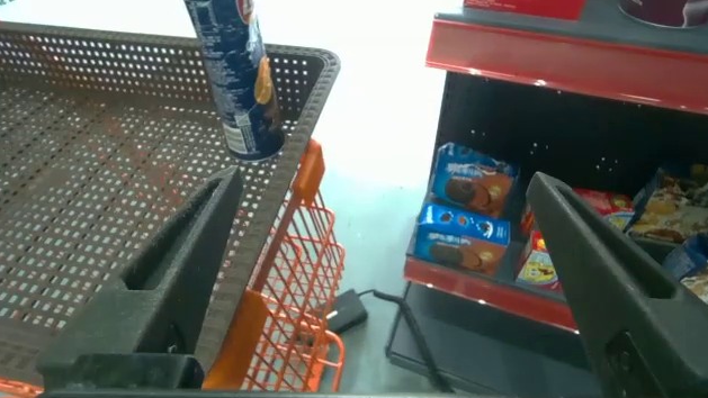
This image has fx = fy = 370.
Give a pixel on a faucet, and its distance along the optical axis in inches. I don't see a faucet.
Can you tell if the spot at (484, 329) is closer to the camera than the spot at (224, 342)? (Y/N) N
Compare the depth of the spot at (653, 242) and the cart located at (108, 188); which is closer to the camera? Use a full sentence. Between the spot at (653, 242) and the cart located at (108, 188), the one that comes first in depth is the cart located at (108, 188).
